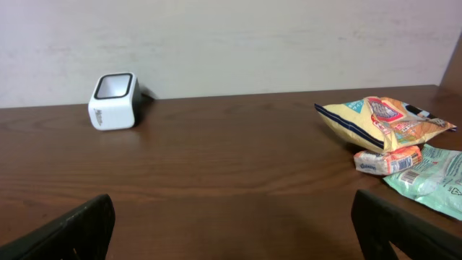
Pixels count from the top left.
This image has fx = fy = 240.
> I need the distance between the fingertips and the pale green packet located at <429, 183>.
Options: 330 mm | 650 mm | 235 mm | 463 mm
330 mm
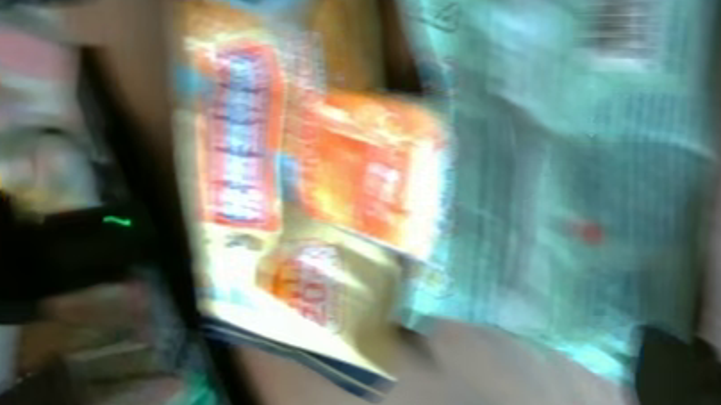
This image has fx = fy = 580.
> I need the distance between the fingertips and the pale green packet located at <561, 13>.
Options: 119 mm | 36 mm | 66 mm
119 mm
